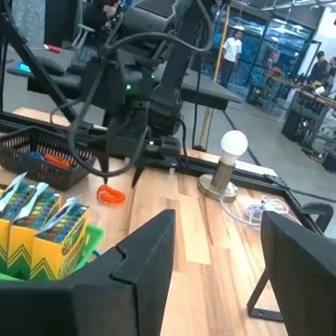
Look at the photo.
Relative to the gripper, the boxes located at [29, 228] are on the left.
The fingertips would come level with the boxes located at [29, 228] after a forward move of 0.157 meters.
To point straight at the boxes located at [29, 228], the robot's hand shifts in its camera picture down.
